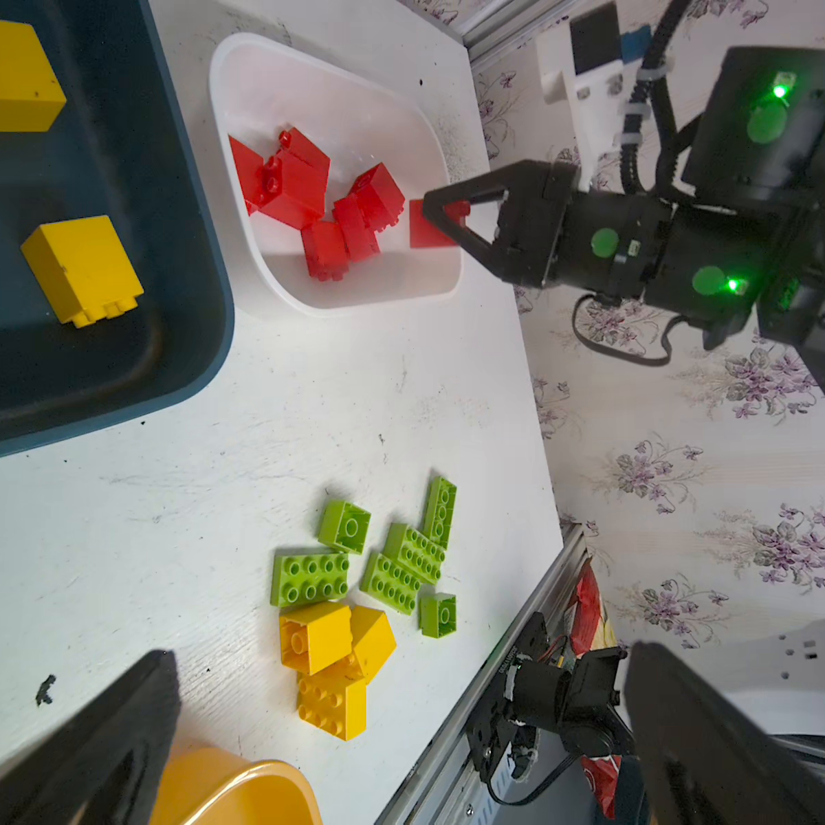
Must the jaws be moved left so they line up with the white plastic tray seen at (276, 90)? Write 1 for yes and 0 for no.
1
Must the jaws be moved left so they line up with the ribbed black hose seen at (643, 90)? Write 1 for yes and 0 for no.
0
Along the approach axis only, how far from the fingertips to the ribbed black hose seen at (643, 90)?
21.7 cm
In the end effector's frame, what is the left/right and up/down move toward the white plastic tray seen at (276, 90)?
9.4 cm left, 12.8 cm up
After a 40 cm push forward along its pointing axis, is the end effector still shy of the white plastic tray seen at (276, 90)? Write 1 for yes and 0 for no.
0
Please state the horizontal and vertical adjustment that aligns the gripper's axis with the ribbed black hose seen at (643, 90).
12.0 cm right, 11.7 cm up
